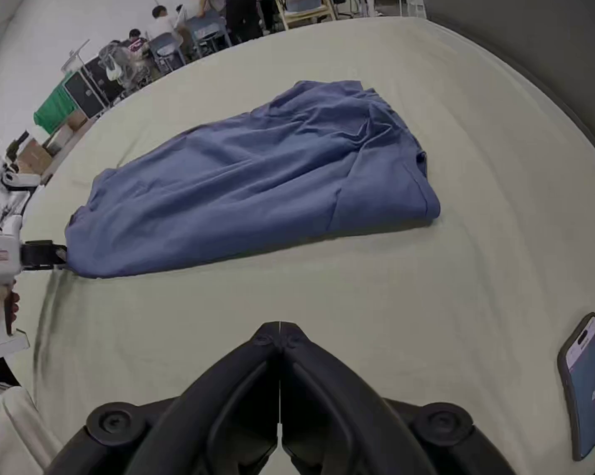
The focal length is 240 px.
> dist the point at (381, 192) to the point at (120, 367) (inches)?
13.5 inches.
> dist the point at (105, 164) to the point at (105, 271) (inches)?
17.0 inches.
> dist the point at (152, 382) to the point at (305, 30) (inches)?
46.1 inches.
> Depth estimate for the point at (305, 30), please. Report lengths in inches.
29.3 inches.
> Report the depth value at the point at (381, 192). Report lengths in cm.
22.1 centimeters.
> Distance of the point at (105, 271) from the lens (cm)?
26.3 centimeters.
